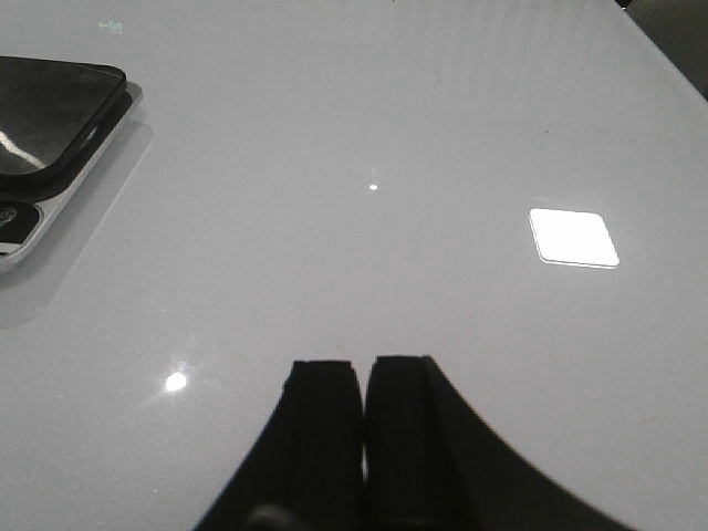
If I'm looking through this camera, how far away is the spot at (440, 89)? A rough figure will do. Approximately 20 inches.
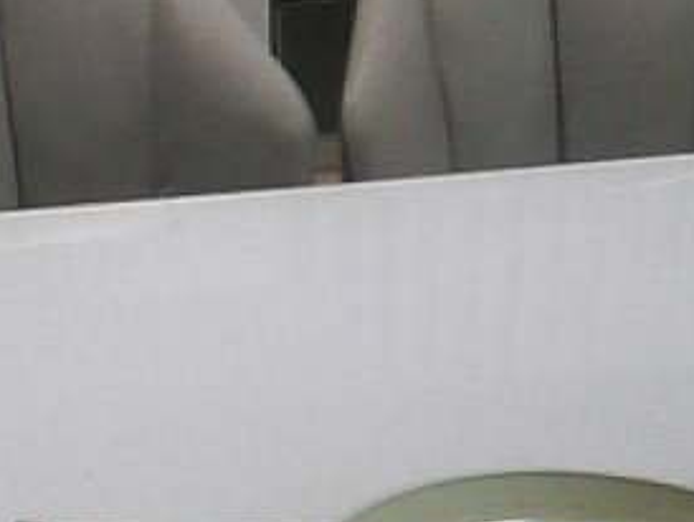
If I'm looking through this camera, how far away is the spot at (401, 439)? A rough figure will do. Approximately 22 inches.
